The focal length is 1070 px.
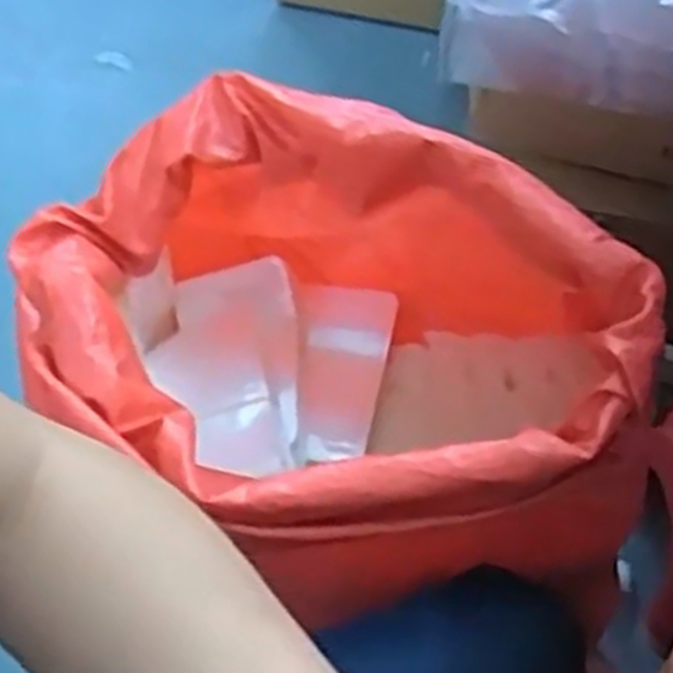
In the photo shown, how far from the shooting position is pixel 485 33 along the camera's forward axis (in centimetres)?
120.7

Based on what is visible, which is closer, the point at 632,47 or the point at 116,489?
the point at 116,489

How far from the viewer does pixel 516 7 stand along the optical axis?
117.1cm

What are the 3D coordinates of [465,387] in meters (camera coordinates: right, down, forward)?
(0.108, 0.043, 0.893)

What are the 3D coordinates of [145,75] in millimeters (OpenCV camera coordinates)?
(-304, -421, 1773)

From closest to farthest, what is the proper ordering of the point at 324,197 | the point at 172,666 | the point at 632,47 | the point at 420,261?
the point at 172,666
the point at 324,197
the point at 420,261
the point at 632,47

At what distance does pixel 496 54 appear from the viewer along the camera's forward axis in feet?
4.016

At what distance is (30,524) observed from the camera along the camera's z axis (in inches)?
13.86

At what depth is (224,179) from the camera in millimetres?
806

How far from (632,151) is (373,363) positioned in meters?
0.560

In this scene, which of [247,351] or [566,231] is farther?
[247,351]

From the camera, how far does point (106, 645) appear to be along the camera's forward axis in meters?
0.345

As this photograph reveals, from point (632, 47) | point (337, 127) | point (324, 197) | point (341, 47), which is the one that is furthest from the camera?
point (341, 47)

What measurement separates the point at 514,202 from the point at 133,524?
37.3 centimetres

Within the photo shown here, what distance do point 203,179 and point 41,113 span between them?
1.105 meters

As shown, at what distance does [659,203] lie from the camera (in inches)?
50.82

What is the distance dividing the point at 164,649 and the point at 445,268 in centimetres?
55.7

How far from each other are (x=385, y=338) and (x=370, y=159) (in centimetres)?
20.5

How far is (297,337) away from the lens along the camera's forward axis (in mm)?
882

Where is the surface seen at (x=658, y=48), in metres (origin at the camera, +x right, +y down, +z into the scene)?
(0.350, -0.314, 1.140)

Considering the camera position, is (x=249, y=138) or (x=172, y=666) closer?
(x=172, y=666)

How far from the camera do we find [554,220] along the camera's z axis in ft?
2.103

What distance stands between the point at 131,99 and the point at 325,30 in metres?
0.336
